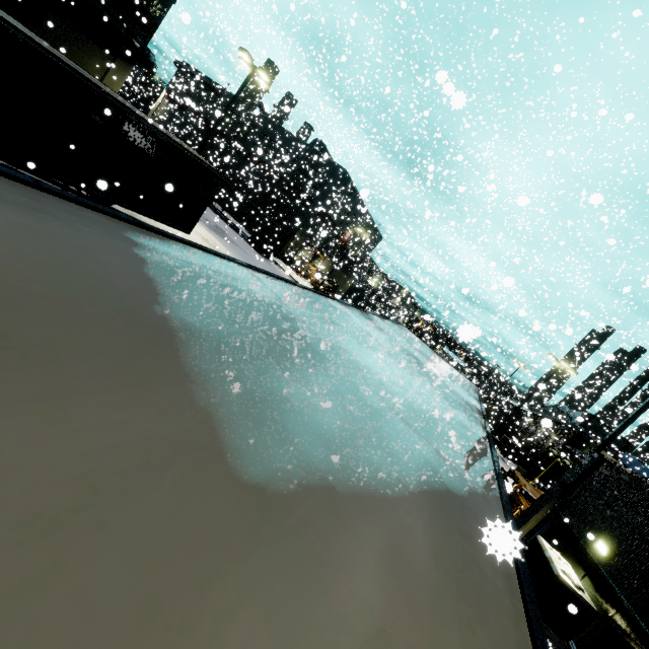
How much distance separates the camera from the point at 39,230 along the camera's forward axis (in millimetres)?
1214

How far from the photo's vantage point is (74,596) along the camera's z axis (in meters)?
0.48

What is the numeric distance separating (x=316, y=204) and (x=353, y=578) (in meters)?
46.5

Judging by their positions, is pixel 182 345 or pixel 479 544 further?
pixel 479 544

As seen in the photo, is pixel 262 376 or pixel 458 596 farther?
pixel 262 376

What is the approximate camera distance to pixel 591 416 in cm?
4050

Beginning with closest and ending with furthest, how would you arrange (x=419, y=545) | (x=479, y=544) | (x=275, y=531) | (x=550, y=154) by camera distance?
(x=275, y=531)
(x=419, y=545)
(x=479, y=544)
(x=550, y=154)

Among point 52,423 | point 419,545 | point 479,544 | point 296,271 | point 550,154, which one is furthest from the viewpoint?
point 296,271

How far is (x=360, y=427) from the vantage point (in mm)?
1659

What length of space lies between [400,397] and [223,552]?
2161 mm

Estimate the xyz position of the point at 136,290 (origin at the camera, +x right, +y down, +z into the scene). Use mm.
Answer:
(-765, -138, 1319)

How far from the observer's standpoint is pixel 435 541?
1248 mm

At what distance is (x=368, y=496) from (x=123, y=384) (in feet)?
2.99

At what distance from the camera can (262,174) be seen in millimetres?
48406

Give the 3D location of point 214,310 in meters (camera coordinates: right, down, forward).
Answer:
(-0.56, -0.07, 1.66)

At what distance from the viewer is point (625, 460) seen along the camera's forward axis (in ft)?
127

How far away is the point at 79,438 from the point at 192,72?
7205 centimetres

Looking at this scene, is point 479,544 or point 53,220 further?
point 479,544

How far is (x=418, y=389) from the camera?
3398 millimetres

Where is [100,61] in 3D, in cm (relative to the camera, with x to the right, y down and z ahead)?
(-1318, -1551, 1912)

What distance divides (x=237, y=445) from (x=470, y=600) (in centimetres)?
94

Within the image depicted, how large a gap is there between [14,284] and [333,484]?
44.9 inches

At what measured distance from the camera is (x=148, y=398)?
894 millimetres
